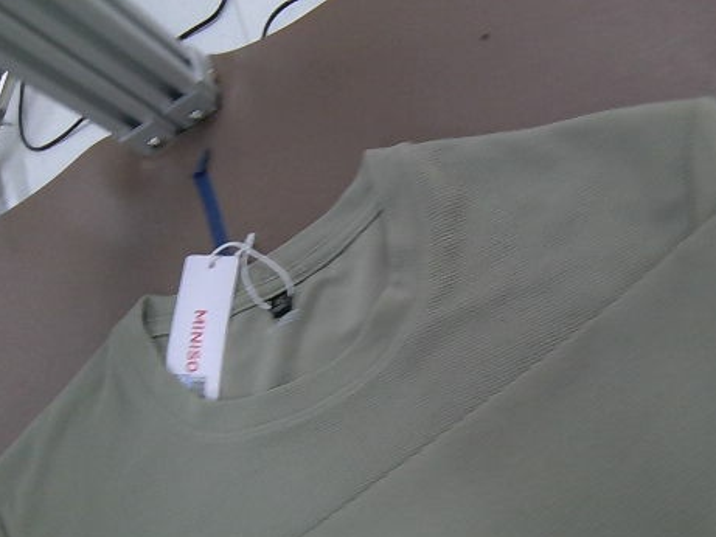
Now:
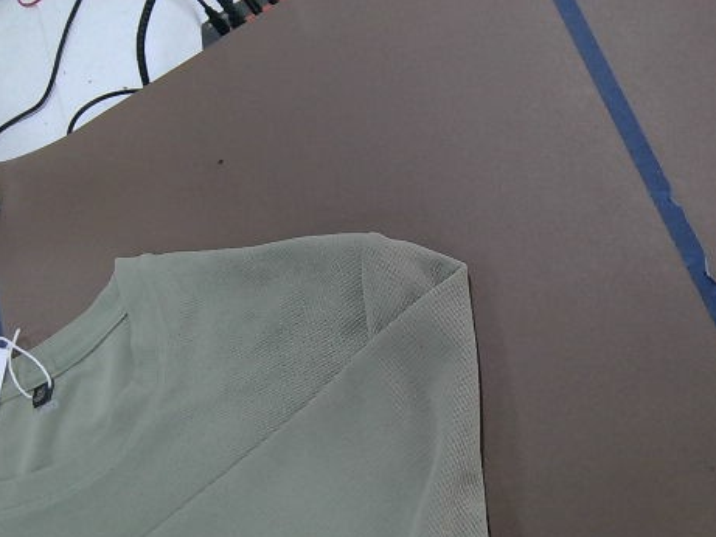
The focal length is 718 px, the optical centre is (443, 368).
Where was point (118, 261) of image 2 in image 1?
[369, 153]
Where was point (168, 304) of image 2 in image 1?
[429, 199]
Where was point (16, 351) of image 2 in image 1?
[251, 257]
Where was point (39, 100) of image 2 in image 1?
[215, 10]
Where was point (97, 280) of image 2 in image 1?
[339, 176]
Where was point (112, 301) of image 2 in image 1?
[359, 199]
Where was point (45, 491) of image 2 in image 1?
[293, 406]
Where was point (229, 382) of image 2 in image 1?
[509, 282]
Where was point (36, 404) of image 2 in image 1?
[275, 314]
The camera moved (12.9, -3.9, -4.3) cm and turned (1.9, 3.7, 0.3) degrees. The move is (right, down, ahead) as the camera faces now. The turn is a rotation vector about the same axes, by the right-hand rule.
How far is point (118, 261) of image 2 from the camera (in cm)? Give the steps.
Same point in image 1: (369, 153)
Lens distortion: small
With the camera's turn undone = (369, 153) rotated by (-1.9, -3.7, -0.3) degrees = (322, 177)
Shift in x = 322 - 118 = 204 px
Pixels from centre = 322 - 443 = -121 px
Depth = (focal length · move right - pixels from centre · move ahead) / shift = (718 · 12.9 - (-121) · (-4.3)) / 204 = (9262.2 - 520.3) / 204 = 8741.9 / 204 = 42.9 cm
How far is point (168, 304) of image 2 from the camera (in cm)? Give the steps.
Same point in image 1: (429, 199)
Lens distortion: small
With the camera's turn undone = (429, 199) rotated by (-1.9, -3.7, -0.3) degrees = (382, 224)
Shift in x = 382 - 168 = 214 px
Pixels from centre = 382 - 443 = -61 px
Depth = (focal length · move right - pixels from centre · move ahead) / shift = (718 · 12.9 - (-61) · (-4.3)) / 214 = (9262.2 - 262.3) / 214 = 8999.9 / 214 = 42.1 cm
